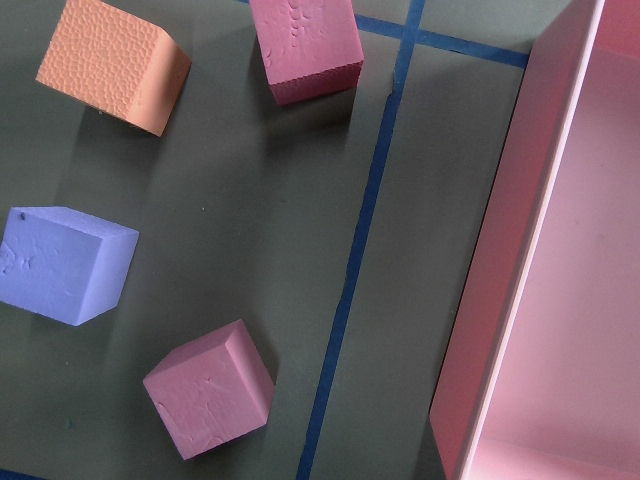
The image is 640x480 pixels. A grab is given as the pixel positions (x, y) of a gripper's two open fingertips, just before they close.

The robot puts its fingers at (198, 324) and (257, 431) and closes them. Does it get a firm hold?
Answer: Yes

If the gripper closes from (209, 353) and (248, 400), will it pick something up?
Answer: No

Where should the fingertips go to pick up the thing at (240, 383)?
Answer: [[167, 341], [270, 418]]

